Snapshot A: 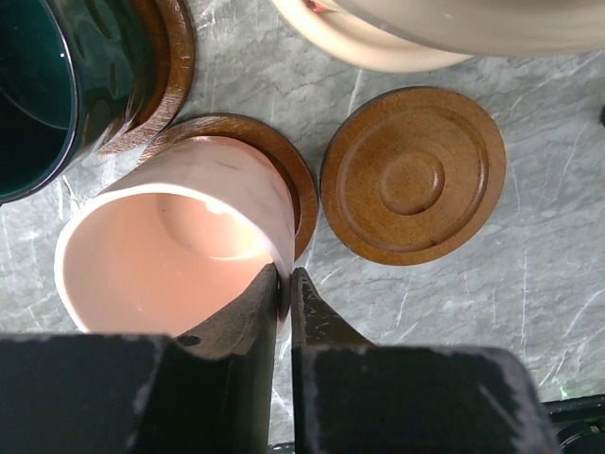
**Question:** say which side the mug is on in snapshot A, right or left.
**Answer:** Left.

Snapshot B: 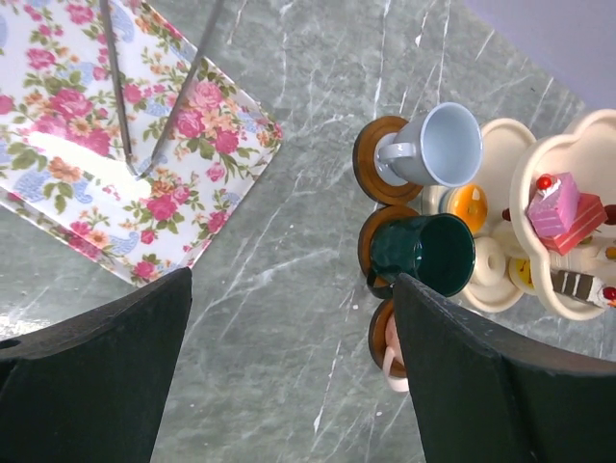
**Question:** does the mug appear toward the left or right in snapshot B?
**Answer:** Right.

